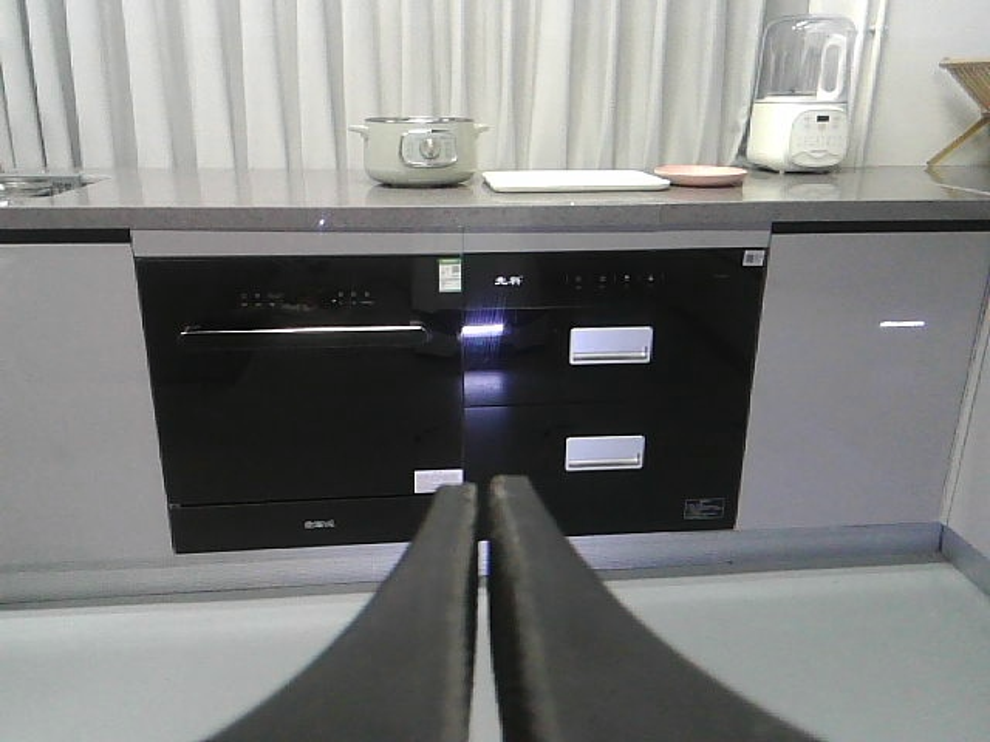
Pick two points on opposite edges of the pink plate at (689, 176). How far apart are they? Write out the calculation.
Real size ≈ 17.7 cm
Opposite edges: (659, 175), (744, 178)
Apparent size = √((744 - 659)² + (178 - 175)²) = 85 px
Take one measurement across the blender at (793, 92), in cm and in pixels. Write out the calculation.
Real size ≈ 21.6 cm
Opposite edges: (755, 90), (846, 96)
Apparent size = √((846 - 755)² + (96 - 90)²) = 91 px
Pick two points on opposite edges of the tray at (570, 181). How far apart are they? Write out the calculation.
Real size ≈ 39.1 cm
Opposite edges: (484, 181), (669, 181)
Apparent size = 669 - 484 = 185 px
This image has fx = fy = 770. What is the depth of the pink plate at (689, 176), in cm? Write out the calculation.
Distance from the camera = focal length × real size / apparent size = 770 × 17.7 / 85 = 160.3 cm
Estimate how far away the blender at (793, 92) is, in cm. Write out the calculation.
Distance from the camera = focal length × real size / apparent size = 770 × 21.6 / 91 = 182.8 cm
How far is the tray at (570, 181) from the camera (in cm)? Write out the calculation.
Distance from the camera = focal length × real size / apparent size = 770 × 39.1 / 185 = 162.7 cm
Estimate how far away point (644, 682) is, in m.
0.066
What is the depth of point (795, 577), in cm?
170.5
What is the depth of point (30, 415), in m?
1.451
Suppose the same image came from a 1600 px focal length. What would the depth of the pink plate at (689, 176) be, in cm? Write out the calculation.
Distance from the camera = focal length × real size / apparent size = 1600 × 17.7 / 85 = 333.2 cm
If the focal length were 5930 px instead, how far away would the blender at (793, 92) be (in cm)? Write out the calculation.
Distance from the camera = focal length × real size / apparent size = 5930 × 21.6 / 91 = 1407.6 cm
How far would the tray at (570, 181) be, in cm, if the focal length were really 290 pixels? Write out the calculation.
Distance from the camera = focal length × real size / apparent size = 290 × 39.1 / 185 = 61.3 cm
